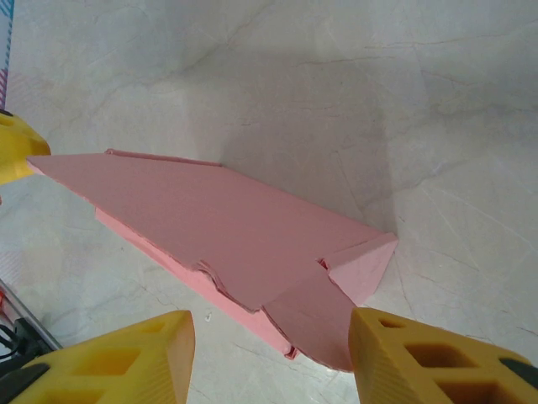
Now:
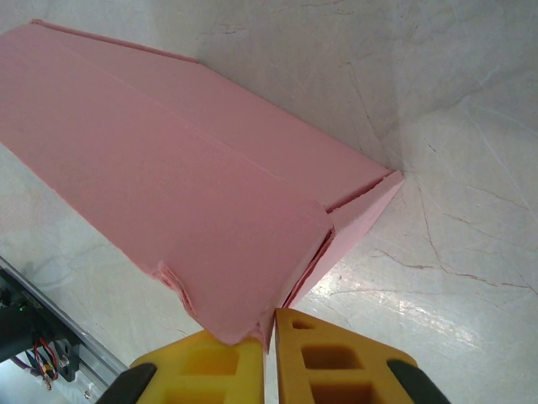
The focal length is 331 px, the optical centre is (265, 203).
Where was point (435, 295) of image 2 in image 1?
hidden
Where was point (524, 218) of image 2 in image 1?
[477, 278]
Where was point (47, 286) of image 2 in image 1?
[64, 337]
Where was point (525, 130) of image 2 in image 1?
[469, 207]
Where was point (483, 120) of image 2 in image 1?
[438, 199]
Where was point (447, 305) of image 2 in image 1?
hidden
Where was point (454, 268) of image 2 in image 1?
[426, 321]
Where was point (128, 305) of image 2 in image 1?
hidden
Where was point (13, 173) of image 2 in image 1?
[51, 228]
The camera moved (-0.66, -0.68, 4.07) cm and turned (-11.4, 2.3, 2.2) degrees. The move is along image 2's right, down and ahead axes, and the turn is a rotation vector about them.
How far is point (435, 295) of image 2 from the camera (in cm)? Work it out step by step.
Same point in image 1: hidden, so can't triangulate
Depth by eye ≈ 17.0 cm
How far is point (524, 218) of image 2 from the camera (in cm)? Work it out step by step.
Same point in image 1: (477, 278)
Lens distortion: small
With the camera's turn undone = (477, 278) rotated by (11.4, -2.3, -2.2) degrees = (456, 202)
Disparity in x = 456 - 524 = -68 px
Pixels from centre = 456 - 265 = 191 px
Depth = (focal length · move right - pixels from centre · move ahead) / disparity = (331 · (-0.66) - 191 · 4.07) / (-68) = (-218.46 - 777.37) / (-68) = -995.83 / (-68) = 14.6 cm
